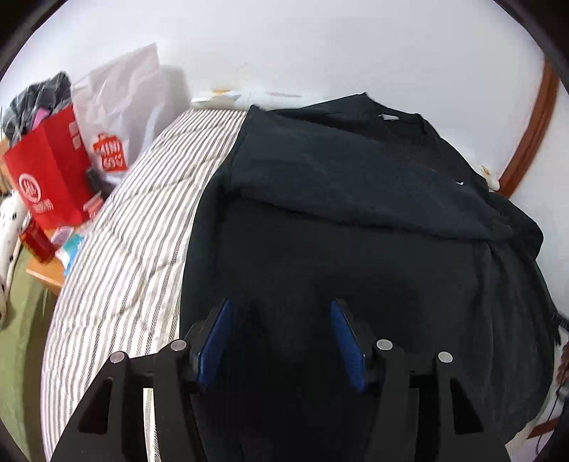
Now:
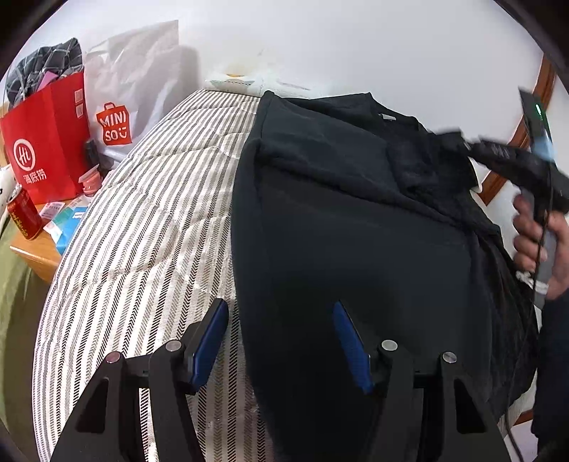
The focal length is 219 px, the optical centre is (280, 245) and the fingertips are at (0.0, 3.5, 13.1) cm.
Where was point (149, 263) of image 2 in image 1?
[120, 311]
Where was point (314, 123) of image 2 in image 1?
[298, 138]
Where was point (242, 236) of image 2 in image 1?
[191, 289]
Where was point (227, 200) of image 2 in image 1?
[187, 247]
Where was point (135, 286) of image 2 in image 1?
[109, 333]
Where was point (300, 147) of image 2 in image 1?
[273, 174]
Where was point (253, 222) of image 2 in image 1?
[203, 275]
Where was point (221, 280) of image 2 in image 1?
[177, 330]
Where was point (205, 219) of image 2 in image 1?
[168, 266]
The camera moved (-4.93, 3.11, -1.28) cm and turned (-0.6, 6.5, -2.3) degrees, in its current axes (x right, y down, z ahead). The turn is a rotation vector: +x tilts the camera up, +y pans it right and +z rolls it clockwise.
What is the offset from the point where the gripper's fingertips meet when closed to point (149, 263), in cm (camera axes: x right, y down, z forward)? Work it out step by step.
Same point in image 1: (120, 311)
Lens distortion: too large to triangulate
Estimated depth ≈ 12.5 cm
Right of the camera ≈ -8.7 cm
Down from the camera ≈ 1.2 cm
From the fingertips = (right, down, depth) − fingertips = (-8.7, 1.2, 12.5) − (0.0, 3.5, 13.1) = (-8.7, -2.3, -0.6) cm
If I closed now, would that point be between the fingertips? no
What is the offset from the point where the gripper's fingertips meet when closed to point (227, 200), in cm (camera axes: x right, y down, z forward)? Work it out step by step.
Same point in image 1: (187, 247)
Lens distortion: small
Without the rotation = (187, 247) rotated by (0.6, -6.5, 2.3) degrees = (156, 240)
Disparity in x = 156 − 227 = -71 px
Pixels from centre = 156 − 280 = -124 px
Depth = (focal length × move right − pixels from centre × move ahead) / disparity = (219 × (-4.93) − (-124) × (-1.28)) / (-71) = (-1079.67 − 158.72) / (-71) = -1238.39 / (-71) = 17.4 cm
Right of the camera ≈ -4.4 cm
Down from the camera ≈ -3.7 cm
From the fingertips = (right, down, depth) − fingertips = (-4.4, -3.7, 17.4) − (0.0, 3.5, 13.1) = (-4.4, -7.2, 4.3) cm
If I closed now, would that point be between the fingertips? no
